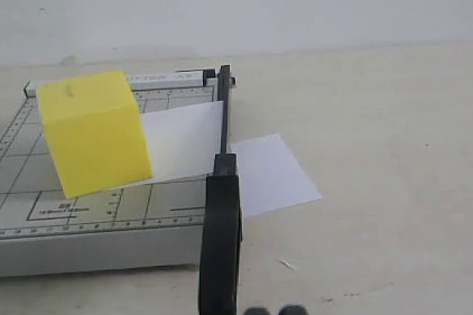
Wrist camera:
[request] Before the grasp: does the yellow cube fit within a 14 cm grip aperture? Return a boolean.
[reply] True
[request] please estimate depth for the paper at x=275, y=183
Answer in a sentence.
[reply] From the viewpoint of this photo, the paper at x=275, y=183 is 45.3 cm away.
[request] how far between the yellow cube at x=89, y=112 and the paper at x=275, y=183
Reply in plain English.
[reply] Straight-line distance, the yellow cube at x=89, y=112 to the paper at x=275, y=183: 15.9 cm.
